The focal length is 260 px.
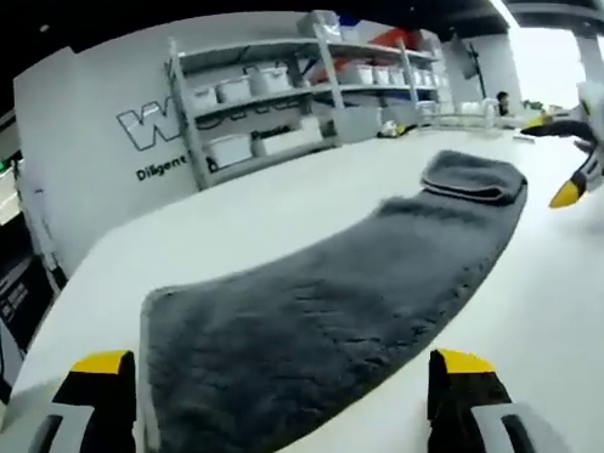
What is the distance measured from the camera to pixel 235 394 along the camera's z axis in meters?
0.126

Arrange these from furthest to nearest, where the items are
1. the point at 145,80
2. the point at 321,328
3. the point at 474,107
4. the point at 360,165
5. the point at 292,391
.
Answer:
the point at 145,80, the point at 474,107, the point at 360,165, the point at 321,328, the point at 292,391

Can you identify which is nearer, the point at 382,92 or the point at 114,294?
the point at 114,294

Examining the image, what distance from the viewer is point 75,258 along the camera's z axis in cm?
177.5

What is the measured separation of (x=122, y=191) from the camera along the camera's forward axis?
2.055 metres

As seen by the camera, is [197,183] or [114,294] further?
[197,183]

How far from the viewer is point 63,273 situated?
5.323ft

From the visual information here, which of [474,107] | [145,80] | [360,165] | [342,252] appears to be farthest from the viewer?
[145,80]

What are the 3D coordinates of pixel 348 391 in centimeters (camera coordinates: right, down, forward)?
(2.8, 9.1, 12.1)

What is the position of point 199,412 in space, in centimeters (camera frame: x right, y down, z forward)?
(-5.6, 10.6, 11.1)

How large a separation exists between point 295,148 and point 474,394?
2559 millimetres

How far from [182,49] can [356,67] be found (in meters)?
1.996

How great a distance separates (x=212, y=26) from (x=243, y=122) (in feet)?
4.317

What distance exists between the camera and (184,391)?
126mm

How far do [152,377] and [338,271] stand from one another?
0.599 ft

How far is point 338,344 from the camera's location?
0.154m

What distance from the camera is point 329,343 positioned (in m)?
0.157

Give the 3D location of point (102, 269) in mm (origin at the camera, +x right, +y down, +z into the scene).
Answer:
(-418, 84, 420)

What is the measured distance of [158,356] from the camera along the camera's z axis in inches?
5.90

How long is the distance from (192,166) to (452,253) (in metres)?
2.635

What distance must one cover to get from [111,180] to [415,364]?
2691mm

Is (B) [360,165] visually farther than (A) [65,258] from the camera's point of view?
No

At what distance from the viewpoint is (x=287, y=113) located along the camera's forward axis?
2888mm
